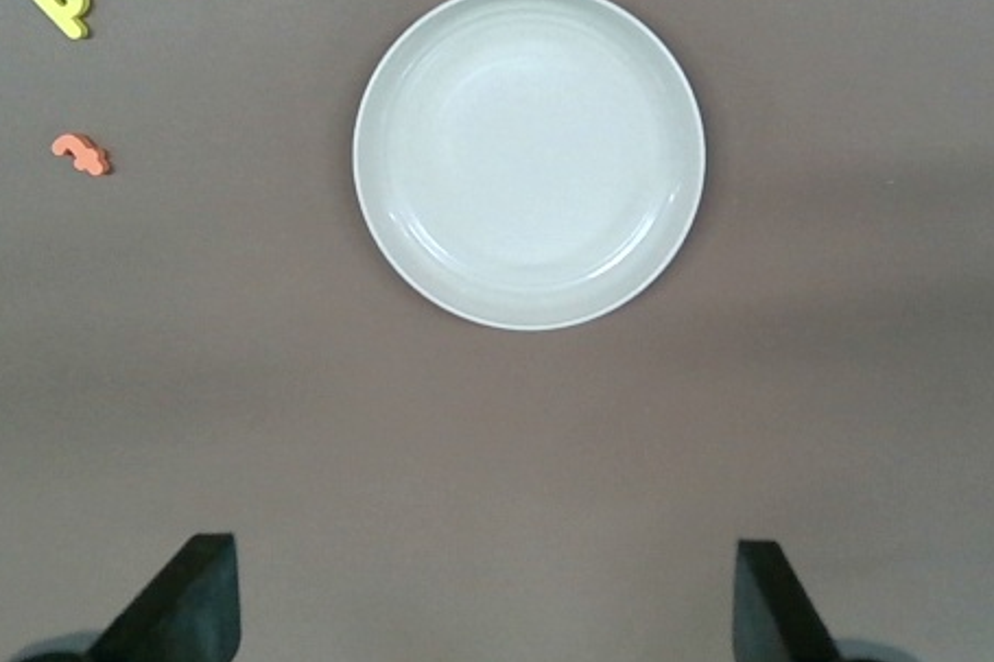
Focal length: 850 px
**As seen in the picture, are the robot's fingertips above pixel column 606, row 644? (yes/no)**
yes

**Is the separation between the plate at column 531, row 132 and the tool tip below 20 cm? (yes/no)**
no

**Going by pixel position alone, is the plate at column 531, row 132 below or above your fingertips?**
above

